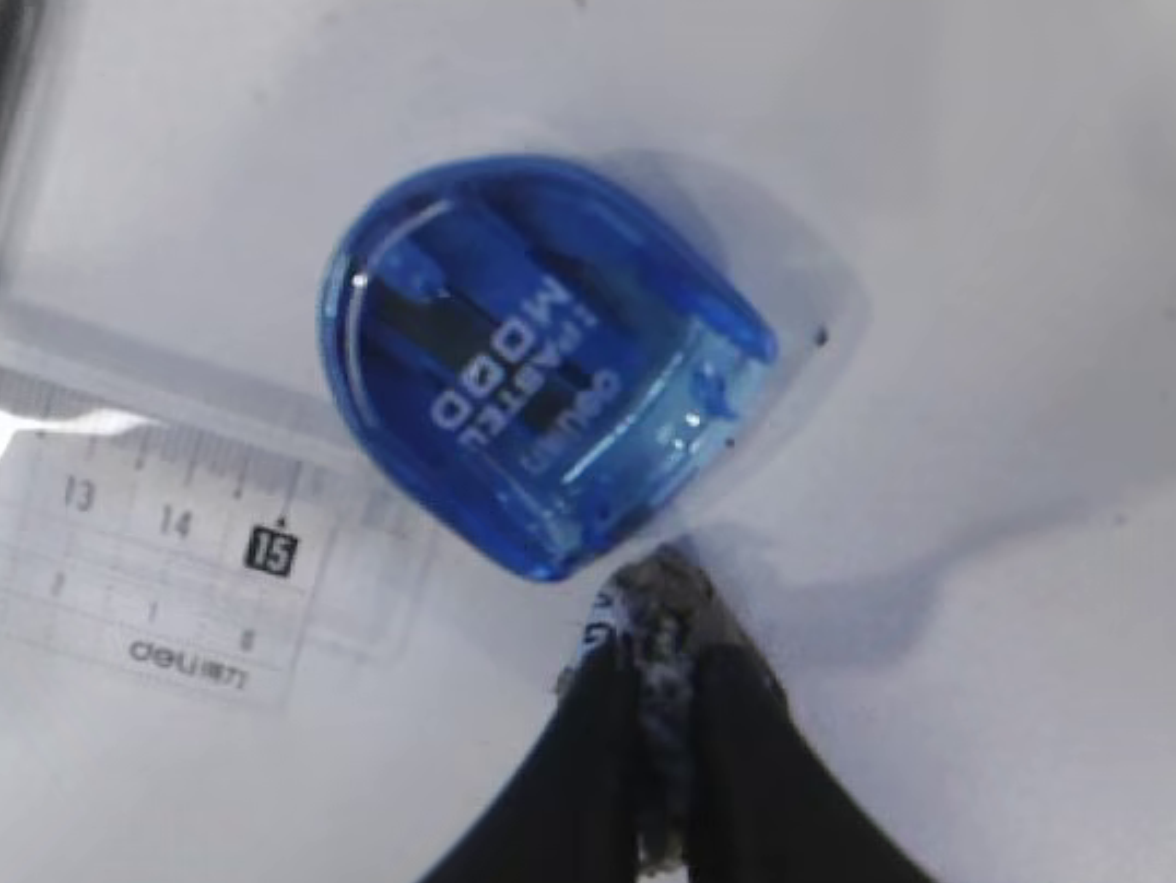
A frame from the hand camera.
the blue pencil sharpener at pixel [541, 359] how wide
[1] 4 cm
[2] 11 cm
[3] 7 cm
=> [1]
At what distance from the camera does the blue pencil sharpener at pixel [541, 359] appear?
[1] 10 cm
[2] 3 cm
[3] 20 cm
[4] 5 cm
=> [1]
